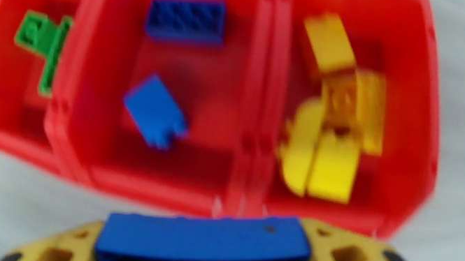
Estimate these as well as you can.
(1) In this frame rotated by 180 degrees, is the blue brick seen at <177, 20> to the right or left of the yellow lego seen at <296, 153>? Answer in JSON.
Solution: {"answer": "right"}
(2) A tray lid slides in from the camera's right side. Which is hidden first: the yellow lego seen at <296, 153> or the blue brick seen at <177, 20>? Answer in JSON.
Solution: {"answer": "the yellow lego"}
